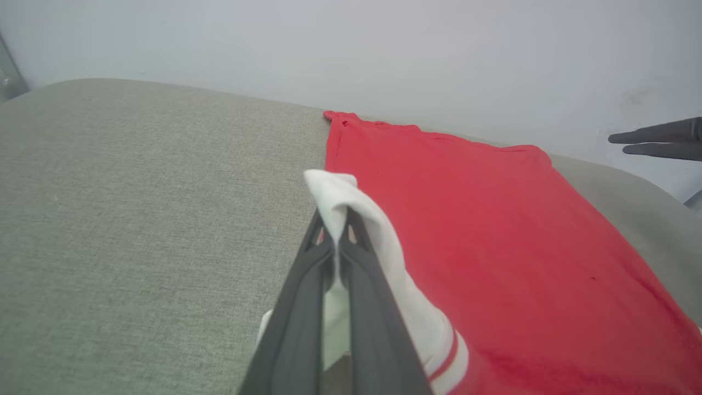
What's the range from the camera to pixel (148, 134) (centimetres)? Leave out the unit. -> 27.3
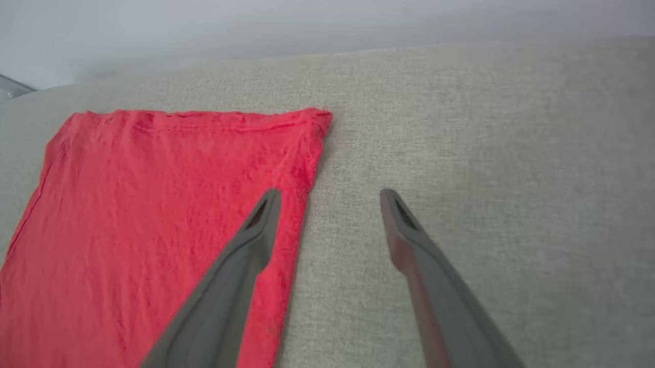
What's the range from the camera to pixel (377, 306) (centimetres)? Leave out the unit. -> 15.9
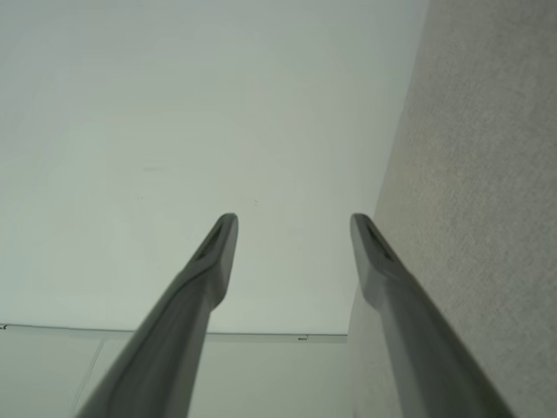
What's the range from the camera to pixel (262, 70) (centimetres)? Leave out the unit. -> 54.3
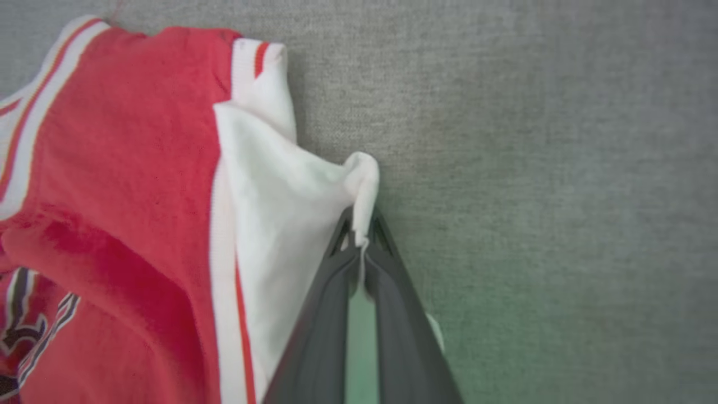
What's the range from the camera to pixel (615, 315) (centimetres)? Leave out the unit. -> 8.6
